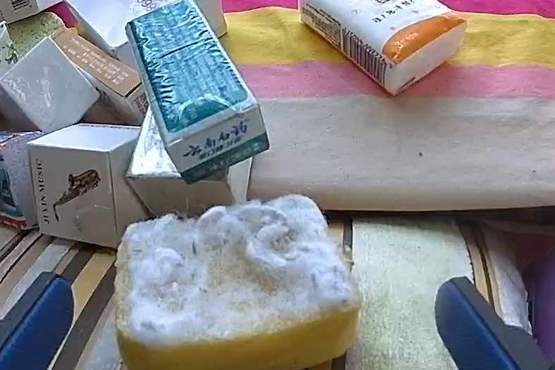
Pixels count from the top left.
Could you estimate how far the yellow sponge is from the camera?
approximately 104 mm

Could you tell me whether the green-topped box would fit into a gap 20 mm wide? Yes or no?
no

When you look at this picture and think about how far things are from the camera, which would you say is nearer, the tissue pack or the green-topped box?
the green-topped box

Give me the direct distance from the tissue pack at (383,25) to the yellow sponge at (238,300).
approximately 140 mm

